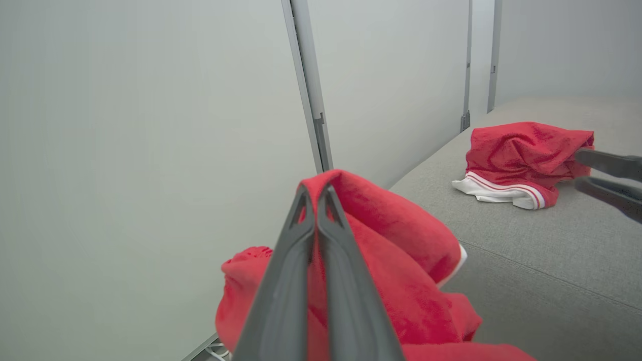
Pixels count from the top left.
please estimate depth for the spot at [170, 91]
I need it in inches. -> That's 18.0 in.
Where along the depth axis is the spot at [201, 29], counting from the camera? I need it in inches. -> Looks like 18.4 in.
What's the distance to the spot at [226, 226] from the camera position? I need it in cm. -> It's roughly 60.2 cm from the lens.
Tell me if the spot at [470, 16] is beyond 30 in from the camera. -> yes
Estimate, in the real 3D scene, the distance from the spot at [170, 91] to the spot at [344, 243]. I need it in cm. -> 51.8 cm
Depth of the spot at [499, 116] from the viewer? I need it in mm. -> The depth is 823 mm.
